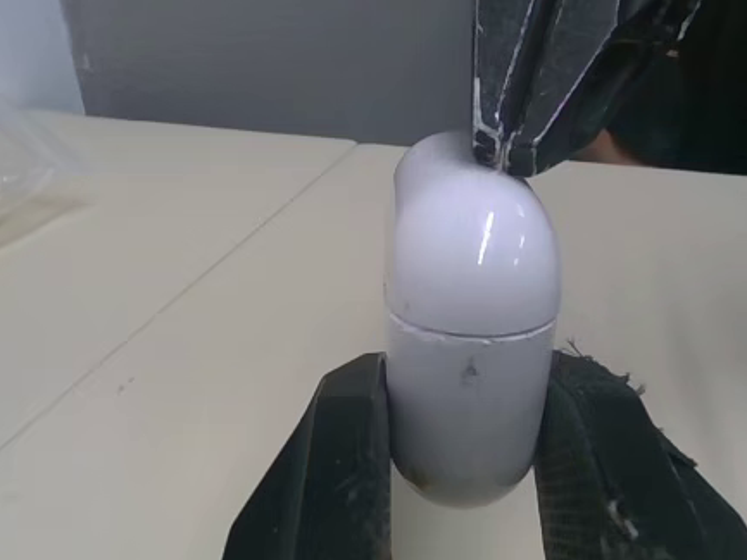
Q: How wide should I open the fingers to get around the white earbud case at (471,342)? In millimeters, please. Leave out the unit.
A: 19
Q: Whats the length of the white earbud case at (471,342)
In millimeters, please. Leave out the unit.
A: 41
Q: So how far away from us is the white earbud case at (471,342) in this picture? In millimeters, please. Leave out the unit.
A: 72
